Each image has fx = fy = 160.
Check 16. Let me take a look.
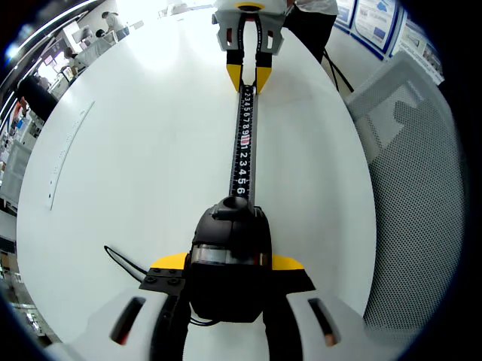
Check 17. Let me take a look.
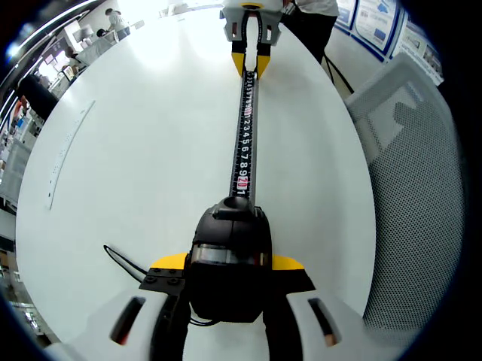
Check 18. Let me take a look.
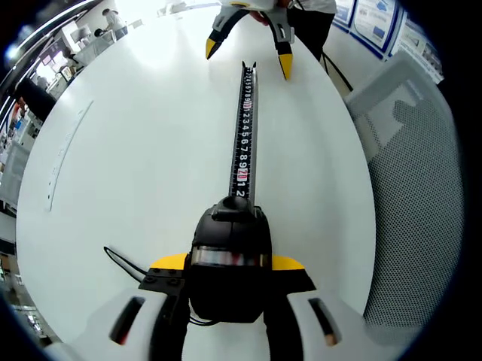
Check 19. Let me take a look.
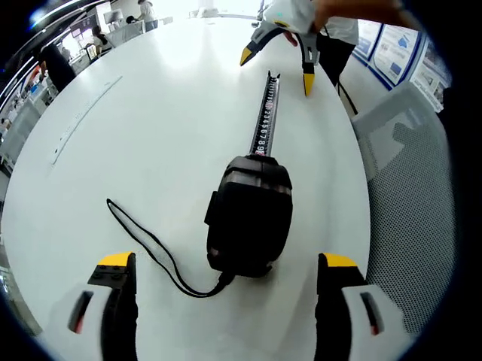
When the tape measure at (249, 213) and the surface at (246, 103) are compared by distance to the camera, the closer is the tape measure at (249, 213).
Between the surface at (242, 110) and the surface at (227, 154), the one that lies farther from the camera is the surface at (242, 110).
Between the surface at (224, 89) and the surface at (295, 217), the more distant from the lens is the surface at (224, 89).
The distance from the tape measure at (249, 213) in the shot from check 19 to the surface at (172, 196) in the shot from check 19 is 0.11 metres.
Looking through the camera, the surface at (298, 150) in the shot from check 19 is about 0.20 metres away.
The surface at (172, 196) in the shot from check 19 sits 0.16 metres from the camera.
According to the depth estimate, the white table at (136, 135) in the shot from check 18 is 0.19 metres from the camera.
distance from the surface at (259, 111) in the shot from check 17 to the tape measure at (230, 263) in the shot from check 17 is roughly 0.19 metres
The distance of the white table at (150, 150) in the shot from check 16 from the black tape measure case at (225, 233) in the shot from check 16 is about 0.17 metres.
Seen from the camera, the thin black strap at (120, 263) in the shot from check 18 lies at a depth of 0.13 metres.
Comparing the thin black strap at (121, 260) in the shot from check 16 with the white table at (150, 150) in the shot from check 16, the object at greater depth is the white table.
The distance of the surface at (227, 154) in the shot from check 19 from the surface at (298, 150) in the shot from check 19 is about 0.09 metres.
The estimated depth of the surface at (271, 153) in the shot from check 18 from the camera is 0.17 metres.
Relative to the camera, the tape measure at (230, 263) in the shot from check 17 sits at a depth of 0.06 metres.
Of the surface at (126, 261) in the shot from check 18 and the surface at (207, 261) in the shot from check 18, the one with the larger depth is the surface at (126, 261) in the shot from check 18.
